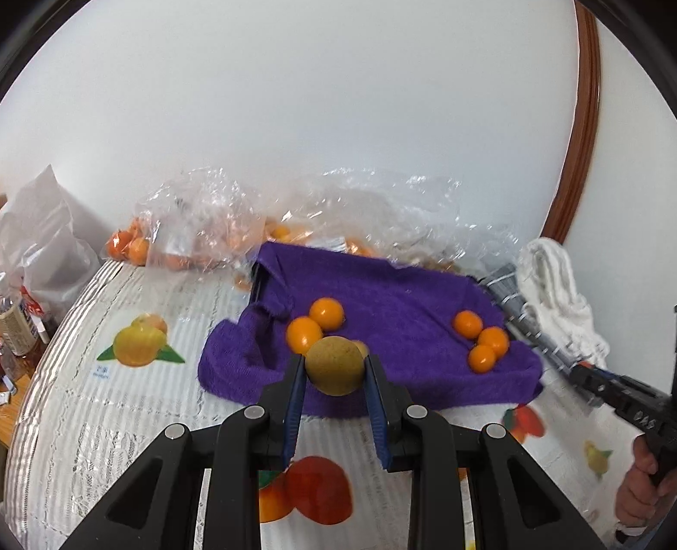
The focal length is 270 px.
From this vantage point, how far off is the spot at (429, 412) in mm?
Around 72 mm.

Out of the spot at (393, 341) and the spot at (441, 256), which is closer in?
The spot at (393, 341).

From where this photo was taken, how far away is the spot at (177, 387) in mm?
Around 166 mm.

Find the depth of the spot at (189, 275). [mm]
Around 284 mm.

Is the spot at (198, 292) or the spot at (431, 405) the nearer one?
The spot at (431, 405).

